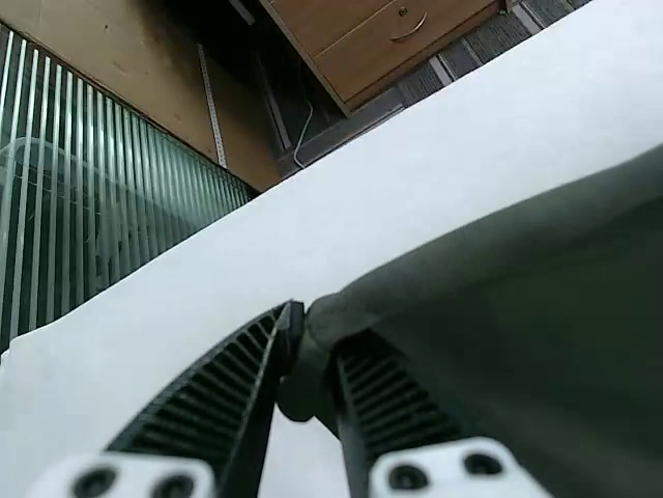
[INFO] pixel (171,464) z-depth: 74 millimeters
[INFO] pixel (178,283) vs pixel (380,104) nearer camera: pixel (178,283)
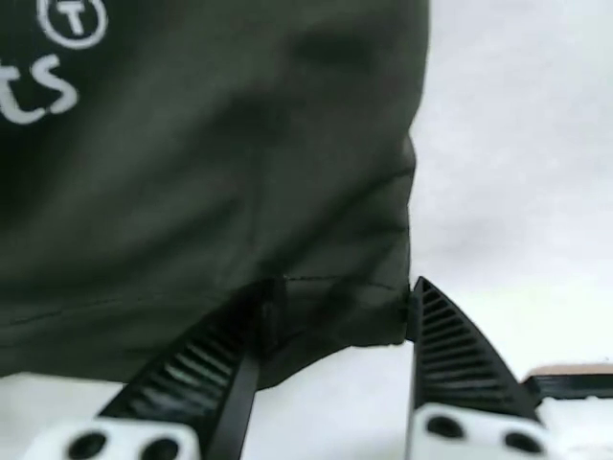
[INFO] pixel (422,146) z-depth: 110 millimeters
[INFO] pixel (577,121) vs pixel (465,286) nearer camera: pixel (577,121)
